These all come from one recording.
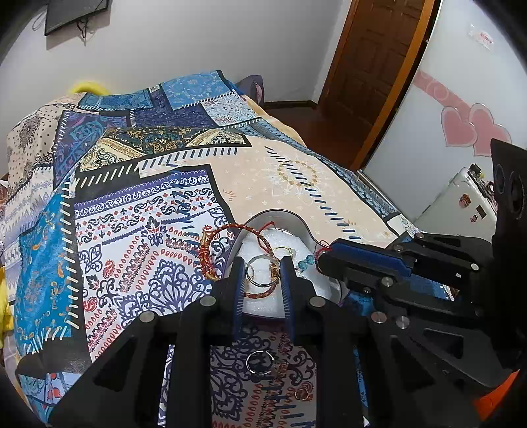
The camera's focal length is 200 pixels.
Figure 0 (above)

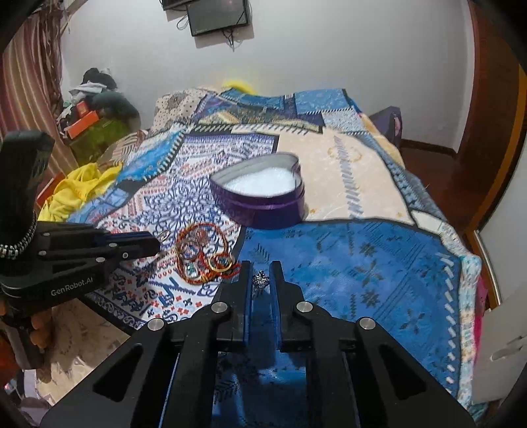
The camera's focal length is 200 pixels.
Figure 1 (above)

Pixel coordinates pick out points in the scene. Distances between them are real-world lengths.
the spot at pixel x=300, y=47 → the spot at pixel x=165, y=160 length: 1296 millimeters
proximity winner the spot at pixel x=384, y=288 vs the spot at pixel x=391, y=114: The spot at pixel x=384, y=288
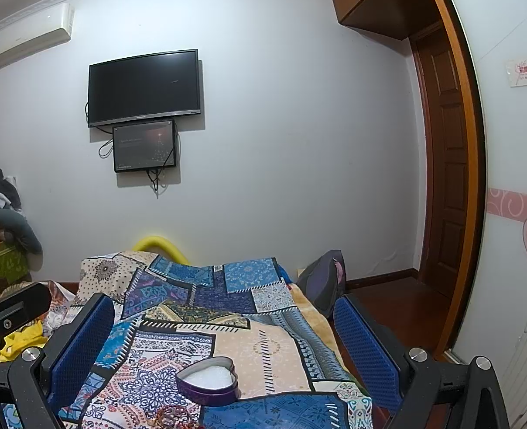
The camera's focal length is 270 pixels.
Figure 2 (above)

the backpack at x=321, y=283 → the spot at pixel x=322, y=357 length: 1163 millimeters
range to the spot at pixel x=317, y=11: 1600 millimeters
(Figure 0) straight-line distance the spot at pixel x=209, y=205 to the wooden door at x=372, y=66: 1855 millimeters
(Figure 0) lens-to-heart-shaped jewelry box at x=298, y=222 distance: 173 millimeters
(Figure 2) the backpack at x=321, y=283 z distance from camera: 1589 millimeters
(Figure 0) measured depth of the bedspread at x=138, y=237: 159 millimeters
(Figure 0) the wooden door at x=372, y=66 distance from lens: 1195 millimeters
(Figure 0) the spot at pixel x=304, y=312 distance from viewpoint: 75 millimeters
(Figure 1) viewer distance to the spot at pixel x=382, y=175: 220 millimeters
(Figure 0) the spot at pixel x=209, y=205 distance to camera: 207 millimeters
